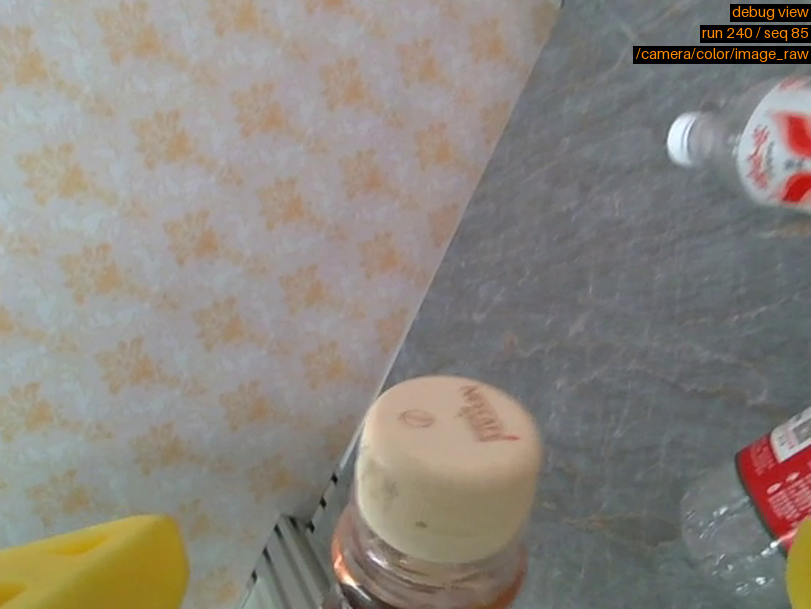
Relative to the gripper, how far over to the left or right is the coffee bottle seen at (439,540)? 8 millimetres left
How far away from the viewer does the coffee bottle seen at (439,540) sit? 105 millimetres
